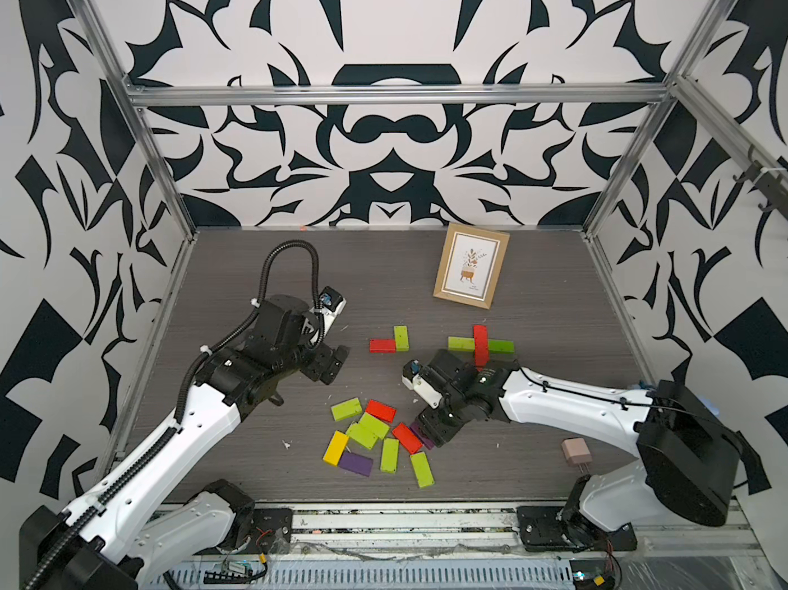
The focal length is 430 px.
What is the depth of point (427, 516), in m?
0.780
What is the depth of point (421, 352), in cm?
98.4
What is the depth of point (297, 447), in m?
0.854
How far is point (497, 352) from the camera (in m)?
0.978
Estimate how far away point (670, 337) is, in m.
0.958
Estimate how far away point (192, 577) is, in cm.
71.6
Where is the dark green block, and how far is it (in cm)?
(498, 346), 99.0 cm
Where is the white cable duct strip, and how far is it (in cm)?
(383, 575), 71.9 cm
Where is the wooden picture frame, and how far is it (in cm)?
(470, 264), 103.5 cm
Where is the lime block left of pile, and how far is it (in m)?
(348, 409), 0.891 m
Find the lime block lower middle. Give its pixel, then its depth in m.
(390, 447), 0.844 m
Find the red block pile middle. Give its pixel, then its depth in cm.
(380, 410), 88.6 cm
